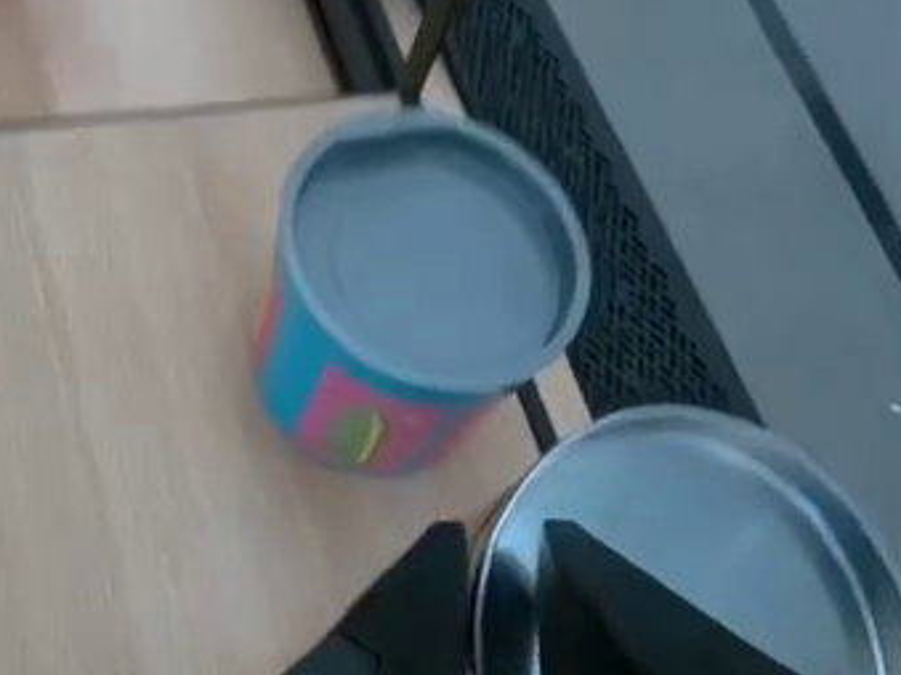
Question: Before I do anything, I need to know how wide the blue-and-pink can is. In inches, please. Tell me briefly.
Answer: 2.2 in or so.

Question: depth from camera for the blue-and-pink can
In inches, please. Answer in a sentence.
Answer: The blue-and-pink can sits about 6.2 in away.

